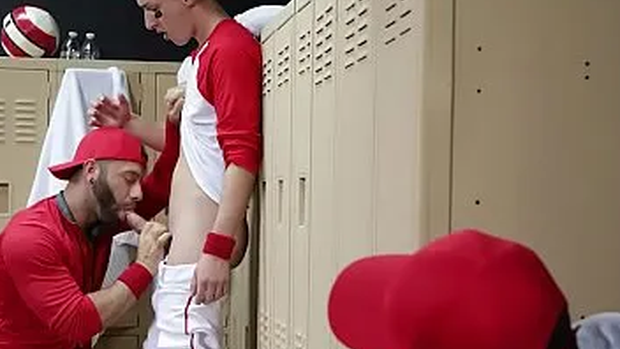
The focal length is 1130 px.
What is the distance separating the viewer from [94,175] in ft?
9.84

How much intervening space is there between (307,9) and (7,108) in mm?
1527

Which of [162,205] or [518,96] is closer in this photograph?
[518,96]

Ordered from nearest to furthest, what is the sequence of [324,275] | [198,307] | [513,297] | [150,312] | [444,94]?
[513,297] < [444,94] < [324,275] < [198,307] < [150,312]

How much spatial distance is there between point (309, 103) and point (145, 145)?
40.5 inches

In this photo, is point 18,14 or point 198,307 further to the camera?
point 18,14

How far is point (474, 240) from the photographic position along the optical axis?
1.37m

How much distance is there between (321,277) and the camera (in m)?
2.36

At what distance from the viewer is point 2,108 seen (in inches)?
146

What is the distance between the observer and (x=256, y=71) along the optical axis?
2911 millimetres

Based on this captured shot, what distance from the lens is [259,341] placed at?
299 centimetres

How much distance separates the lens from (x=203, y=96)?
112 inches

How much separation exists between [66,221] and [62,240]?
8 cm

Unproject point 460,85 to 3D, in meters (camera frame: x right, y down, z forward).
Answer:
(0.23, -0.14, 1.76)

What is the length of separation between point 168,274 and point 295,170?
512mm

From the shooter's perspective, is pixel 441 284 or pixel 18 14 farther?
pixel 18 14

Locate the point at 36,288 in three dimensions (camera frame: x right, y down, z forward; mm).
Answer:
(-701, 290, 2843)

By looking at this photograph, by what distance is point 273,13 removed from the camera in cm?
310

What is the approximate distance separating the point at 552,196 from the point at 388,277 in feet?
1.47

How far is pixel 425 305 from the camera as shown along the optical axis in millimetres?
1309

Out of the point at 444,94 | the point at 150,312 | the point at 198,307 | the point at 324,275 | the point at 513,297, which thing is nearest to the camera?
the point at 513,297

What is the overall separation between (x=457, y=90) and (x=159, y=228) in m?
1.34

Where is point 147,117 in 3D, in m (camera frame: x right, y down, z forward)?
(-0.55, -0.19, 3.81)
